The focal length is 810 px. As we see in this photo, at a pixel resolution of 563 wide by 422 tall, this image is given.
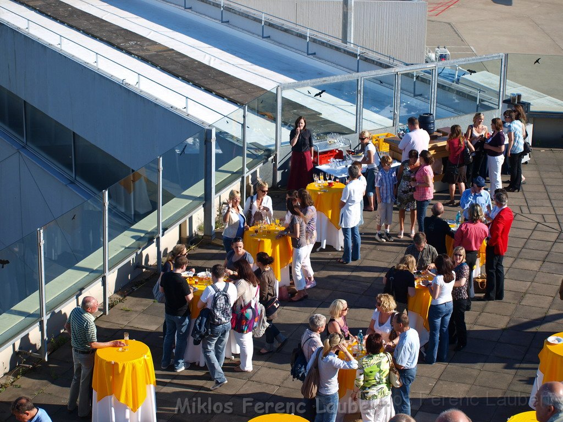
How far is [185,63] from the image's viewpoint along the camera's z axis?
21.3 metres

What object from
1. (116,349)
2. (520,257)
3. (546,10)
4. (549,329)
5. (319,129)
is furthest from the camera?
(546,10)

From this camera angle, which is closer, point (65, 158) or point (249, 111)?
point (249, 111)

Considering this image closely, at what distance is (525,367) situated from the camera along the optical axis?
415 inches

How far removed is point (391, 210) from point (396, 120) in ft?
14.7

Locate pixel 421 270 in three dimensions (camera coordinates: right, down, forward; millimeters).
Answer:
(1903, 811, 11023)

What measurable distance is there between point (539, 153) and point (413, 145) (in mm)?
5774

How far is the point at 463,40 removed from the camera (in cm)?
3656

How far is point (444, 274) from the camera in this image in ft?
32.9

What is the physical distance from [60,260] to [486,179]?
9305mm

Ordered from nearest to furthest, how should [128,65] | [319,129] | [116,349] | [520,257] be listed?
[116,349]
[520,257]
[319,129]
[128,65]

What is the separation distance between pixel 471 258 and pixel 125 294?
524 centimetres

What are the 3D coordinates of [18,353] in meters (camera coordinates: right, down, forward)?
(-3.48, 1.89, 10.73)

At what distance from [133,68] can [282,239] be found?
9.61 m

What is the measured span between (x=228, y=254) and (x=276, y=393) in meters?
2.10

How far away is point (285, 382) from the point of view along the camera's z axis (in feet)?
33.5

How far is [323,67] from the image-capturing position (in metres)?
22.2

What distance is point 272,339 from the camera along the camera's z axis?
10836 mm

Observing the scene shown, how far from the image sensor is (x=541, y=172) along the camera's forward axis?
18.1 meters

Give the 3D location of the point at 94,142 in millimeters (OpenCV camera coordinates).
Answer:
(-4497, -1649, 19531)

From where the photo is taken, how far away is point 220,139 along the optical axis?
1473cm

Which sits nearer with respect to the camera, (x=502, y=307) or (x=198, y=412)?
(x=198, y=412)

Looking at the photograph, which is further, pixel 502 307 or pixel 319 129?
pixel 319 129
